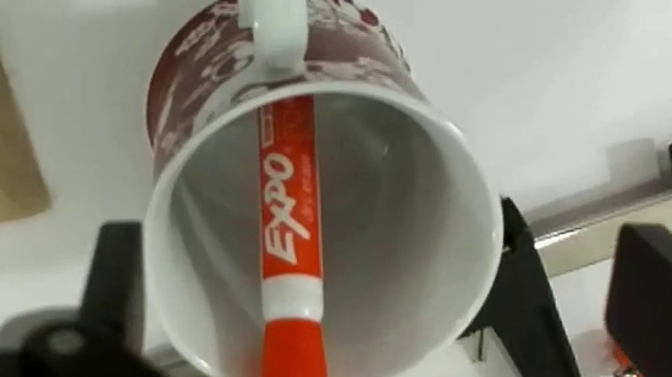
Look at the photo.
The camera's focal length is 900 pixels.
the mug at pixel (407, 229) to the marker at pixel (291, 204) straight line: 4.7 cm
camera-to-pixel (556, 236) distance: 33.7 cm
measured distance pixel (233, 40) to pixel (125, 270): 12.9 cm
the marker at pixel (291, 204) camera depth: 24.7 cm
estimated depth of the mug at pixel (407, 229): 27.9 cm
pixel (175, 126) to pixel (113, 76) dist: 6.7 cm
